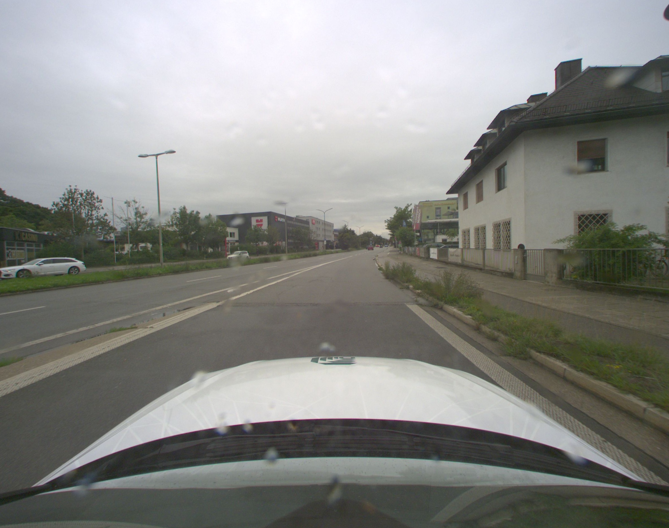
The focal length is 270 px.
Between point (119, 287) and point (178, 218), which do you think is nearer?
point (119, 287)

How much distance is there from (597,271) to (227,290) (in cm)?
1213

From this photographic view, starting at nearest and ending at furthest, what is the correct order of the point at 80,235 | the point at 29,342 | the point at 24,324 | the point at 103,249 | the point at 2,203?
the point at 29,342
the point at 24,324
the point at 80,235
the point at 103,249
the point at 2,203

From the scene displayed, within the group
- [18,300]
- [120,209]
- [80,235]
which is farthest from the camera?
[120,209]

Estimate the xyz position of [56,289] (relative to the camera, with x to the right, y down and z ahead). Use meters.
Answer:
(-12.10, 1.08, 11.67)

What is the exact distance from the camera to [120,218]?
3537 cm

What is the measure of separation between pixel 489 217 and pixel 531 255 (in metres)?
7.81

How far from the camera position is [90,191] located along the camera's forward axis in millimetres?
30239

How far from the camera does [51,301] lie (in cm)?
887

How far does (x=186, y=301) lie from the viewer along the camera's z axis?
8.69m

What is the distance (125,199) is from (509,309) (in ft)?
137

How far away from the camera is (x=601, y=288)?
7.76 m

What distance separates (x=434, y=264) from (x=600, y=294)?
44.2 feet

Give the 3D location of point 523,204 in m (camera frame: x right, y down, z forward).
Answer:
(8.70, -2.71, 12.57)

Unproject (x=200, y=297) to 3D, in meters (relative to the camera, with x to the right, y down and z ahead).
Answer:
(-4.59, 1.12, 9.27)

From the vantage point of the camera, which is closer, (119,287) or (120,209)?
(119,287)

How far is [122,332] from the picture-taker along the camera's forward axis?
17.1 ft

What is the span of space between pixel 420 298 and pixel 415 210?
4034 cm

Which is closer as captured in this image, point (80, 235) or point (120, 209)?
point (80, 235)

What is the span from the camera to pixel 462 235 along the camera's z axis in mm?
24872

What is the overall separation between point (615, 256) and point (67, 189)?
4161 centimetres

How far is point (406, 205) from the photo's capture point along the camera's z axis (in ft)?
231

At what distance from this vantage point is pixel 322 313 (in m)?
6.62
